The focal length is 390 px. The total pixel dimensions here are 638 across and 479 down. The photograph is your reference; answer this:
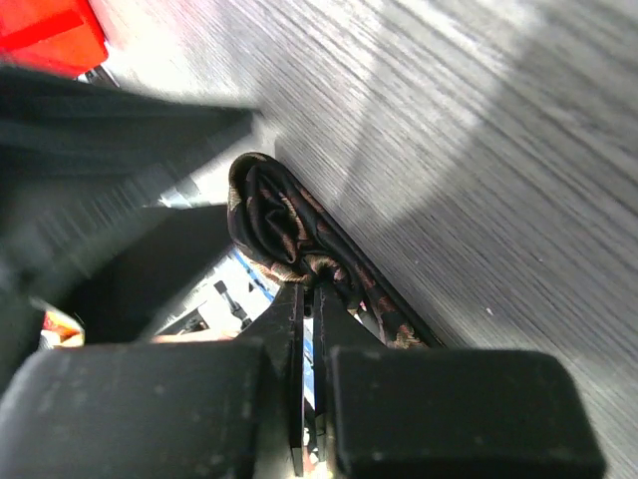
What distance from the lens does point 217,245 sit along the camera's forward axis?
0.571 feet

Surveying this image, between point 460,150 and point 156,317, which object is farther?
point 156,317

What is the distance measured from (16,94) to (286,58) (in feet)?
0.257

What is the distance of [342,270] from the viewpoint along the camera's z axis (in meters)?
0.134

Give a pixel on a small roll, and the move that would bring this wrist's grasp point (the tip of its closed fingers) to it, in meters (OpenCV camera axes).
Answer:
[270, 215], offset (-0.015, -0.027, -0.009)

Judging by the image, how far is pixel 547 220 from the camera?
0.062 m

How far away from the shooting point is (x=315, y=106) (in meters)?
0.101

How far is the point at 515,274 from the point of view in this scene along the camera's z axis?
7.5 centimetres

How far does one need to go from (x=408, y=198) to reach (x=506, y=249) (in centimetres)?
2.6

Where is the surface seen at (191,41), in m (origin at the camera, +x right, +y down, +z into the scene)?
(-0.049, -0.075, 0.148)

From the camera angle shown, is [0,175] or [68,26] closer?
[0,175]

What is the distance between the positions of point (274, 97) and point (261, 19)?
0.077 ft

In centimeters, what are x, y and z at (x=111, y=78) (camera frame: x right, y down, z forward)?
(-22.7, -17.4, 41.9)

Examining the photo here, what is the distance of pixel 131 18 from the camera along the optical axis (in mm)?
203

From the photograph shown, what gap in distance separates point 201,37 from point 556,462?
5.98 inches

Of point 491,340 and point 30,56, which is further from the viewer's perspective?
point 30,56

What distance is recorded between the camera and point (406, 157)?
0.082 metres

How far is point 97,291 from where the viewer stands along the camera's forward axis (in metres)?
0.159
